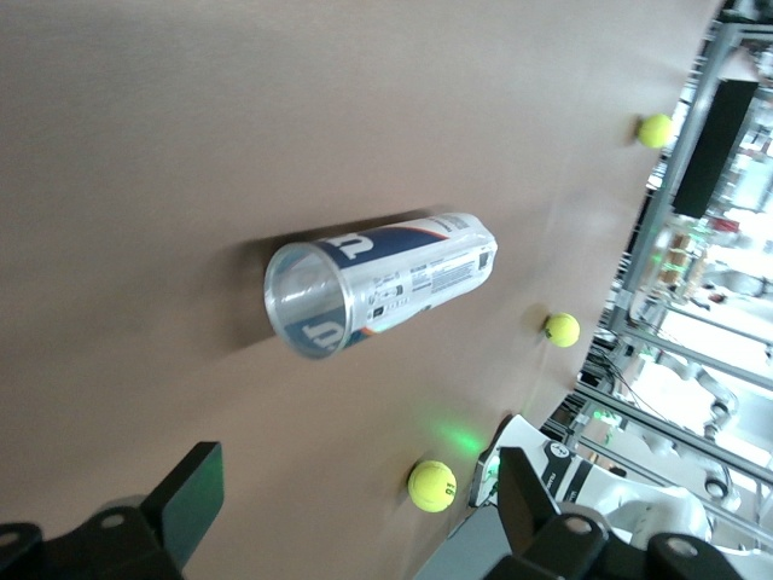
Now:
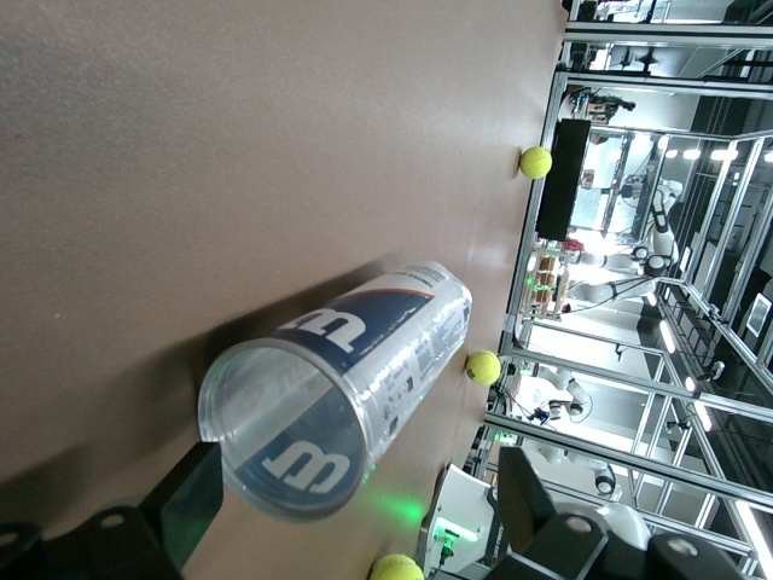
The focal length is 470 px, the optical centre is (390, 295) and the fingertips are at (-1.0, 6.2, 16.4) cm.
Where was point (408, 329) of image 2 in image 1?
[410, 254]
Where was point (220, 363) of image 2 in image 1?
[279, 254]
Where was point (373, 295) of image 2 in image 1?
[394, 229]
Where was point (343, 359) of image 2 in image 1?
[345, 262]
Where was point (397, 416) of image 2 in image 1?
[382, 307]
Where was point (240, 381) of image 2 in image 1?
[295, 271]
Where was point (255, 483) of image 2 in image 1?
[291, 335]
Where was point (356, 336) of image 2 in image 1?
[362, 251]
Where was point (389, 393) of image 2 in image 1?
[376, 289]
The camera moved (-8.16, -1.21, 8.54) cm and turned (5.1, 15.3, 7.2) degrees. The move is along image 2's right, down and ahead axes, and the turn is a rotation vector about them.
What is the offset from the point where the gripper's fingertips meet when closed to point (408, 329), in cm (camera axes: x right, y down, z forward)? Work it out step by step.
In image 1: (410, 254)
Lens distortion: small
With the camera's turn undone = (410, 254) rotated by (-5.1, -15.3, -7.2) degrees = (280, 301)
Shift in x = 280 - 408 = -128 px
Pixels from centre = 280 - 390 = -110 px
Depth = (focal length * move right - pixels from centre * move ahead) / shift = (470 * (-8.16) - (-110) * 8.54) / (-128) = (-3835.2 - (-939.4)) / (-128) = -2895.8 / (-128) = 22.6 cm
Right of the camera = (x - centre x) * depth / focal length = (408 - 390) * 22.6 / 470 = 0.9 cm
Down from the camera = (y - centre y) * depth / focal length = (329 - 295) * 22.6 / 470 = 1.6 cm
Offset = (right, down, depth) - fingertips = (0.9, 1.6, 22.6) - (-1.0, 6.2, 16.4) = (1.9, -4.6, 6.2) cm
Between the fingers? no
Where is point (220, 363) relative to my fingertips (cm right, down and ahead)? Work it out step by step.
In image 1: (279, 254)
Lens distortion: small
With the camera's turn undone = (279, 254) rotated by (-5.1, -15.3, -7.2) degrees = (132, 318)
Shift in x = 132 - 220 = -88 px
Pixels from centre = 132 - 390 = -258 px
Depth = (focal length * move right - pixels from centre * move ahead) / shift = (470 * (-8.16) - (-258) * 8.54) / (-88) = (-3835.2 - (-2203.32)) / (-88) = -1631.88 / (-88) = 18.5 cm
Right of the camera = (x - centre x) * depth / focal length = (220 - 390) * 18.5 / 470 = -6.7 cm
Down from the camera = (y - centre y) * depth / focal length = (363 - 295) * 18.5 / 470 = 2.7 cm
Offset = (right, down, depth) - fingertips = (-6.7, 2.7, 18.5) - (-1.0, 6.2, 16.4) = (-5.7, -3.5, 2.1) cm
Between the fingers? no
